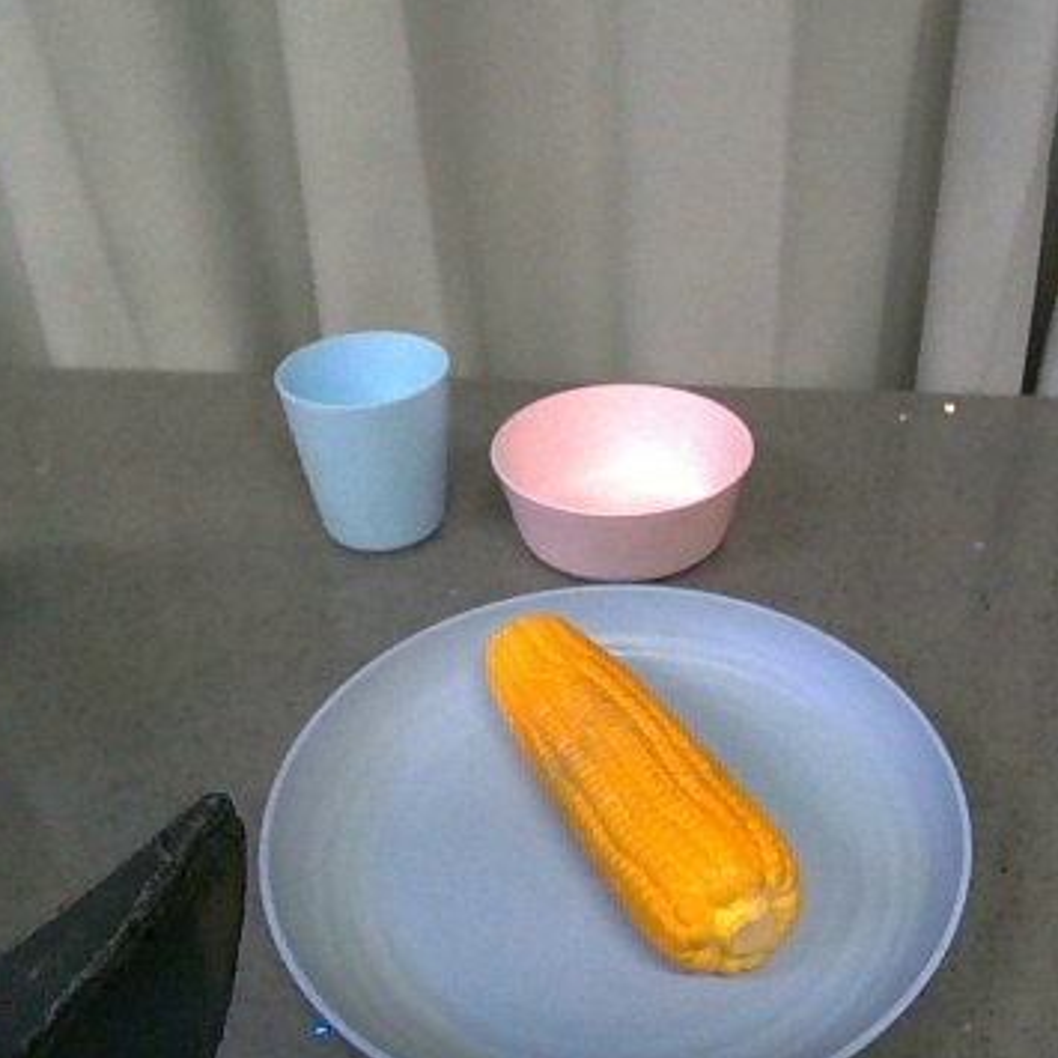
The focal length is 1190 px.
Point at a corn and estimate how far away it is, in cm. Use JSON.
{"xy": [686, 853], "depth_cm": 34.0}
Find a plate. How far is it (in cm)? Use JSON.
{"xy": [442, 916], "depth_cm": 37.6}
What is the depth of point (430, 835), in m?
0.403
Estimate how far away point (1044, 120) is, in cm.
58.9
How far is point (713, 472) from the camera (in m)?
0.575
